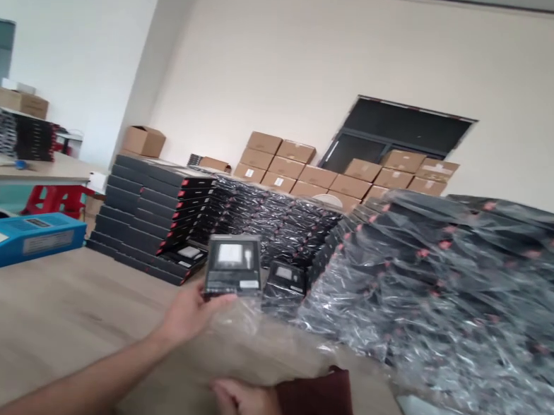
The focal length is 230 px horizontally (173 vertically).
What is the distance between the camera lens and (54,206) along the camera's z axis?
5.498ft

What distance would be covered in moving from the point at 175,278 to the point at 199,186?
0.996 ft

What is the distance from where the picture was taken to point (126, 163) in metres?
0.484

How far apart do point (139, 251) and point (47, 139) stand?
128.2 centimetres

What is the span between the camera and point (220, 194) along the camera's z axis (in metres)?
0.759

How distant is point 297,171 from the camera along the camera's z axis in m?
2.361

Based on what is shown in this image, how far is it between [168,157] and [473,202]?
339.1 cm

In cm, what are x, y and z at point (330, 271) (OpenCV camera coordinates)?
(10.9, 17.6, 47.0)

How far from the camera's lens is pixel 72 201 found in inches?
81.06

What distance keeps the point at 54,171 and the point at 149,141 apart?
1.929 meters

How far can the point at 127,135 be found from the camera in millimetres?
2699

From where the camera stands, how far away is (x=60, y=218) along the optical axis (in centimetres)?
53.8

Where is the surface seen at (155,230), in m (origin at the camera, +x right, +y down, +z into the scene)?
(-0.290, 0.074, 0.513)

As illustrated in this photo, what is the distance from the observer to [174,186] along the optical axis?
47.0 centimetres

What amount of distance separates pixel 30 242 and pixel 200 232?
444mm

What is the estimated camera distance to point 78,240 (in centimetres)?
56.0

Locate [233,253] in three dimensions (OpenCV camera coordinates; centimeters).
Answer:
(-8.7, 12.0, 43.8)
